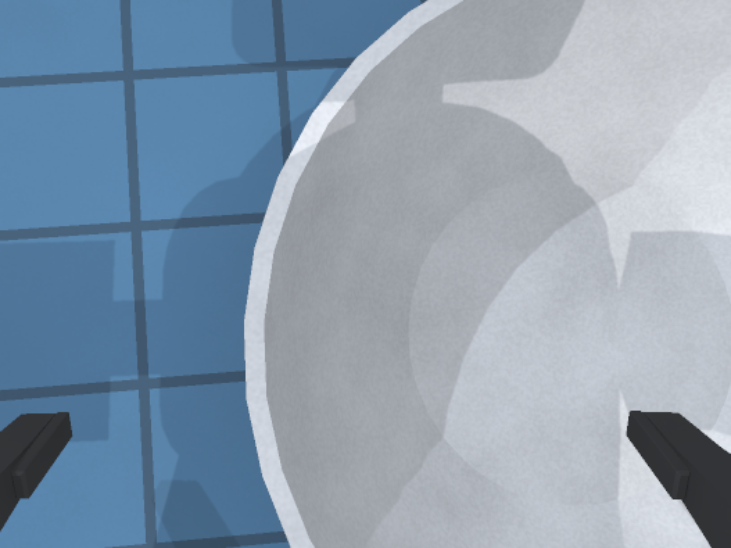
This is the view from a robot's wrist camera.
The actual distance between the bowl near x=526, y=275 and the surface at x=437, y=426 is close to 37 millimetres.
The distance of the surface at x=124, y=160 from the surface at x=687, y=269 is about 123 millimetres.
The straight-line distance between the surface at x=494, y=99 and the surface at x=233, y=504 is 98 millimetres.
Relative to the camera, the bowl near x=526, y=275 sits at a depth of 141 millimetres.
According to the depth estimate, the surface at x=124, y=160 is 139 millimetres from the camera.
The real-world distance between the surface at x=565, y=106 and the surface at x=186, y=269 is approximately 85 millimetres.
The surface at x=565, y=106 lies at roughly 134 millimetres from the camera.
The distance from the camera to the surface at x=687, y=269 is 144 millimetres.
